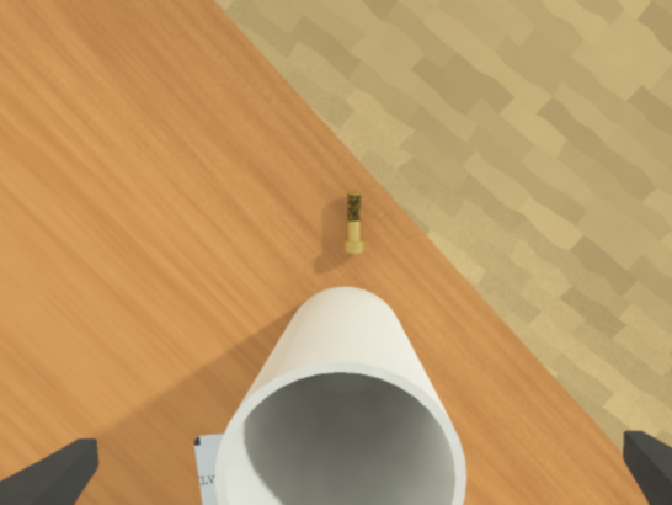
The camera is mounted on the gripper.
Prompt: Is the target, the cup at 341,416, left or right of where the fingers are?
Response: left

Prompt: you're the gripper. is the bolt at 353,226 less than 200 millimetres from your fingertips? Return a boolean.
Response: true

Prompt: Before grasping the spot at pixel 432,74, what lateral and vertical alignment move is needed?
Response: 26 millimetres right, 75 millimetres up

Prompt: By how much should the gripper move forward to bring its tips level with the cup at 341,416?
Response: 141 millimetres

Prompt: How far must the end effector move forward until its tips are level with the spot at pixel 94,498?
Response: 160 millimetres

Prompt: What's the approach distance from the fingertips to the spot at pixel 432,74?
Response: 165 millimetres

